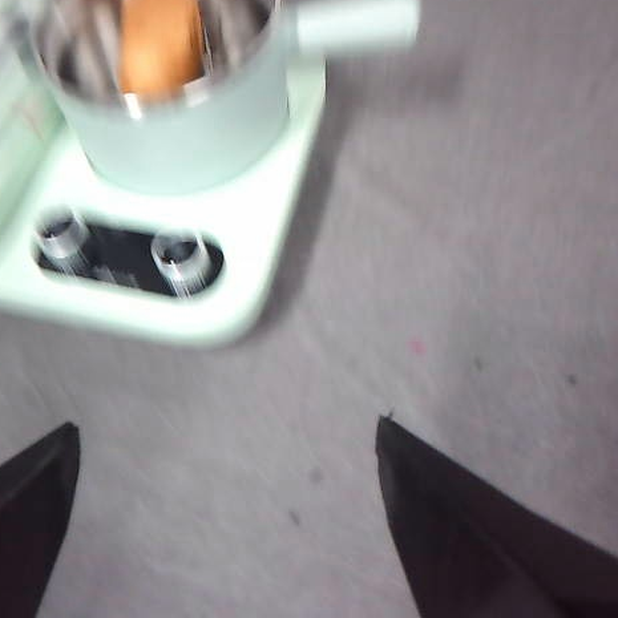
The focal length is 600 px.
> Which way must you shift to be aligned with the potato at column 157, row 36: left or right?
It's left for the potato at column 157, row 36.
